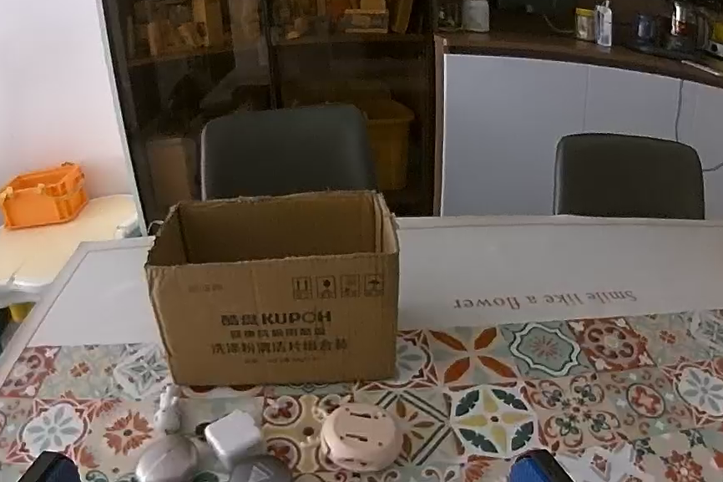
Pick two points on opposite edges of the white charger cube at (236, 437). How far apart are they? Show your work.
Physical size ≈ 4.5 cm
Endpoints: (213, 450), (258, 426)
Size in pixels = √((258 − 213)² + (450 − 426)²) = 51 px
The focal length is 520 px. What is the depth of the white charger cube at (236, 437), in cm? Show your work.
Distance = focal length × physical size ÷ size in pixels = 520 × 4.5 ÷ 51 = 45.9 cm
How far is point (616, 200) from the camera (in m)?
0.799
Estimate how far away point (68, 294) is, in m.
0.730
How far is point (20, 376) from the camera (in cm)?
57.6
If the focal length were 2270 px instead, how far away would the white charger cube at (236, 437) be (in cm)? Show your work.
Distance = focal length × physical size ÷ size in pixels = 2270 × 4.5 ÷ 51 = 200.3 cm
